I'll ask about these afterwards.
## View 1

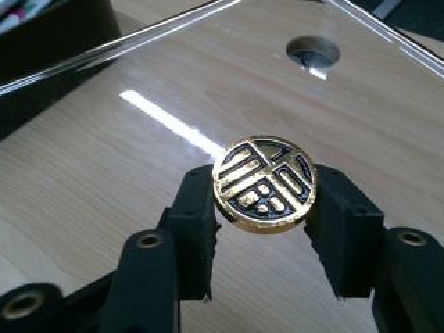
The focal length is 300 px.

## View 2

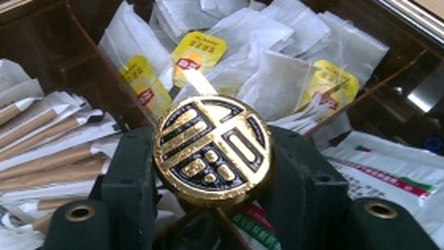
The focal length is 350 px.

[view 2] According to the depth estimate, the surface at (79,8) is 17.1 centimeters from the camera.
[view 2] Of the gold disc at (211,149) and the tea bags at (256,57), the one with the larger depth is the tea bags.
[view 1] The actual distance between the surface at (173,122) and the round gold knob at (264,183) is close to 15.5 centimeters.
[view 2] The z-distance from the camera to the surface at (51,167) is 13.3 centimeters.
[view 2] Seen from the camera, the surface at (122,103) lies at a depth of 15.4 centimeters.
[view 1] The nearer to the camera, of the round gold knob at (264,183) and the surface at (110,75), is the round gold knob at (264,183).
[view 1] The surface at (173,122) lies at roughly 23.3 centimeters from the camera.
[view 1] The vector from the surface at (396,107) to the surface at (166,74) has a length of 19.2 centimeters.
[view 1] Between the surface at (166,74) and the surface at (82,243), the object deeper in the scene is the surface at (166,74).
